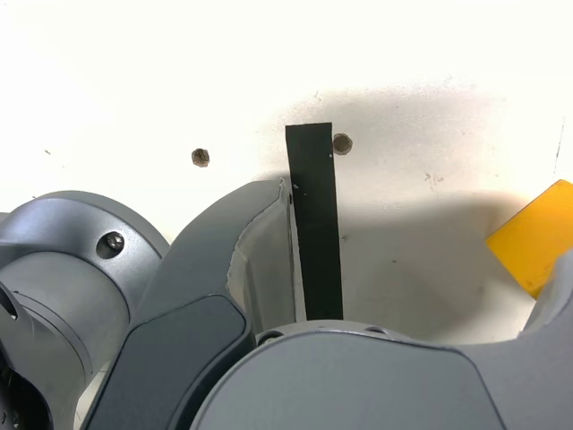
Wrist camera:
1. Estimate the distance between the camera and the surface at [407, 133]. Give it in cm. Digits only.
14.6
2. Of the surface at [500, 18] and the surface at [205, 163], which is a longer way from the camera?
surface at [205, 163]
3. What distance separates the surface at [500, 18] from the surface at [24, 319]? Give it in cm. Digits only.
20.1
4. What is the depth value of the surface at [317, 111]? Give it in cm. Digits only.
14.7
